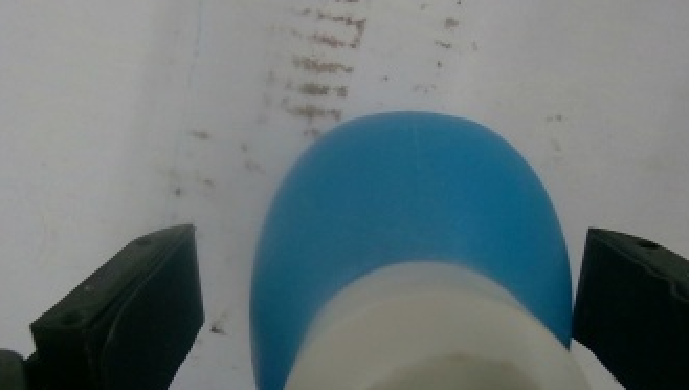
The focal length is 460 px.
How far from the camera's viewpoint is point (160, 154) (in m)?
0.232

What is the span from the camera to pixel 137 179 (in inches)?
9.22

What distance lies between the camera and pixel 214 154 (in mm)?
231

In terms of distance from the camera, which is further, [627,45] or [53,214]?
[53,214]

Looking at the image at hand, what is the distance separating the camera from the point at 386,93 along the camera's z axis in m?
0.223

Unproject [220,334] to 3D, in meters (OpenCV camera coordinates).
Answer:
(-0.067, 0.076, 0.242)

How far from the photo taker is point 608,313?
3.47 inches

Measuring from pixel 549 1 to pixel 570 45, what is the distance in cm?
2.3

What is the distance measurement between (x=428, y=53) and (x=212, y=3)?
10.6 centimetres

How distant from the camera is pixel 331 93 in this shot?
22.5cm

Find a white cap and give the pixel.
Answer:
[436, 382]

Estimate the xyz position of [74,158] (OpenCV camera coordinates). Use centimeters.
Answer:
(-14.0, -1.9, 23.5)

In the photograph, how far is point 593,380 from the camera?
236 millimetres

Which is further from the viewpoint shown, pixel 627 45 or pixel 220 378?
pixel 220 378

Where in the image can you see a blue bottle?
(411, 217)

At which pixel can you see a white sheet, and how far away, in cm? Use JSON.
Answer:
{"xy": [55, 99], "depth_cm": 23.1}

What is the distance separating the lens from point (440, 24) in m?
0.219

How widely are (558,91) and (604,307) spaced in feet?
0.516

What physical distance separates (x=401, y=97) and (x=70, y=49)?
0.166 metres
